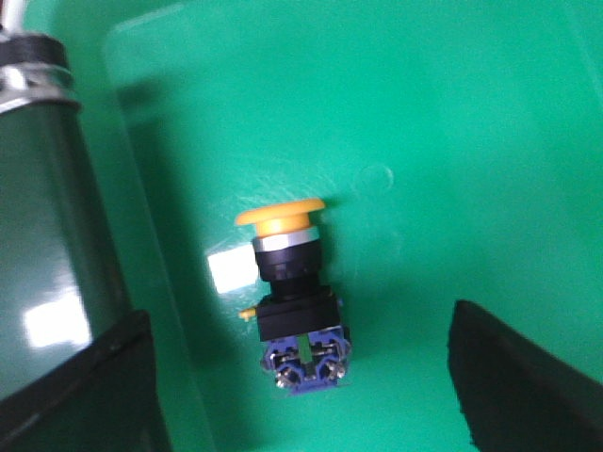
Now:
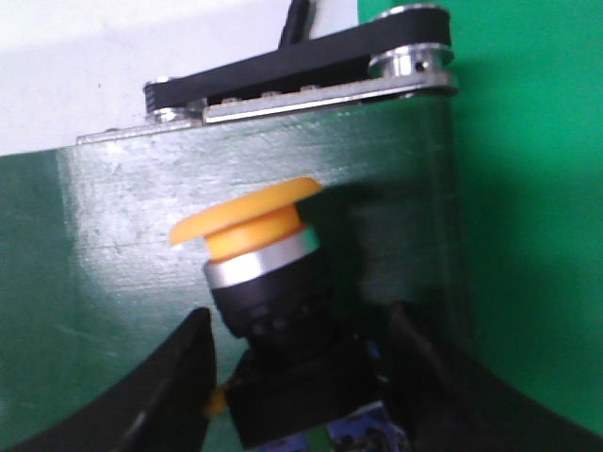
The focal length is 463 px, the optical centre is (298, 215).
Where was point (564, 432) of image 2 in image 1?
on the gripper
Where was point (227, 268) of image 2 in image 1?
moved
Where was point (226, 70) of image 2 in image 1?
out of view
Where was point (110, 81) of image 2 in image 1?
out of view
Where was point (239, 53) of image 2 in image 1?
out of view
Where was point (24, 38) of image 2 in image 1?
out of view
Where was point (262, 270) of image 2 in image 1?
moved
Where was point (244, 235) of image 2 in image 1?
moved
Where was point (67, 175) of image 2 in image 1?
out of view
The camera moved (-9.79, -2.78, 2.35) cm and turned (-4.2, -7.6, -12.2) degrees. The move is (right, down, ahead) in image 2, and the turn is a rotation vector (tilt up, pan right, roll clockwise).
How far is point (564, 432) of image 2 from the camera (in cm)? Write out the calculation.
Same point in image 1: it moves with the camera, so can't triangulate
Depth by eye ≈ 6.3 cm
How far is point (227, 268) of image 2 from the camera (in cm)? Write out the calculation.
Same point in image 1: it moved, so can't triangulate
Depth by eye ≈ 10.3 cm
